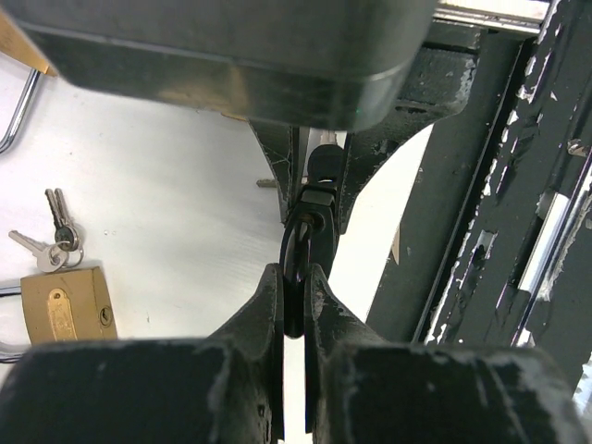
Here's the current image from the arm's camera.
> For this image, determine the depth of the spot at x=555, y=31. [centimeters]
22.7cm
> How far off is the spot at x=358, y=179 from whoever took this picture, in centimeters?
14.0cm
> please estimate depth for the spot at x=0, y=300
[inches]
10.0in
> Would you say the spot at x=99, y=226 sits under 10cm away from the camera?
no
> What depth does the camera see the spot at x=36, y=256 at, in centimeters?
24.4cm
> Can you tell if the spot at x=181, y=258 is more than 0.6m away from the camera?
no
